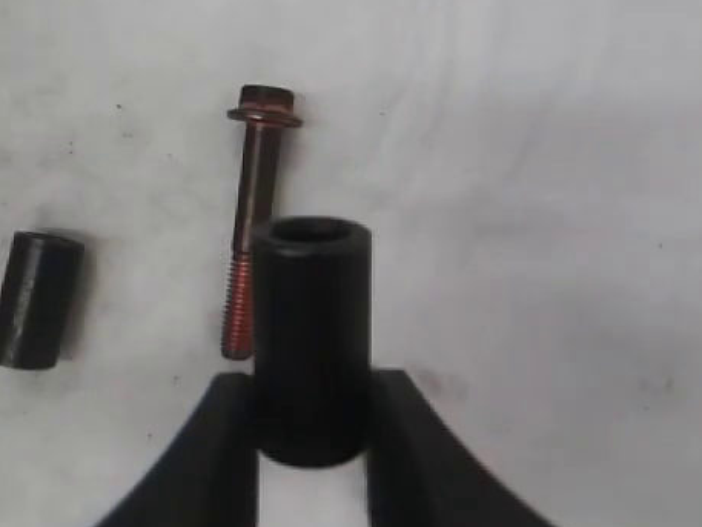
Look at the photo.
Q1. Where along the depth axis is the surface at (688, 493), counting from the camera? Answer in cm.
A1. Close to 22.8 cm.

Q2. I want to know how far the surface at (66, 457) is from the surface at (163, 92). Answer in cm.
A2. 10.3 cm or so.

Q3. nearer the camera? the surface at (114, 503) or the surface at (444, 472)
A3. The surface at (444, 472) is nearer.

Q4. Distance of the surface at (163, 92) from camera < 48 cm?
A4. yep

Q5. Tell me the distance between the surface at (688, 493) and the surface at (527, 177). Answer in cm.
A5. It comes to 10.2 cm.

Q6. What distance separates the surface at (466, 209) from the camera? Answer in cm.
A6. It's roughly 21.6 cm from the lens.

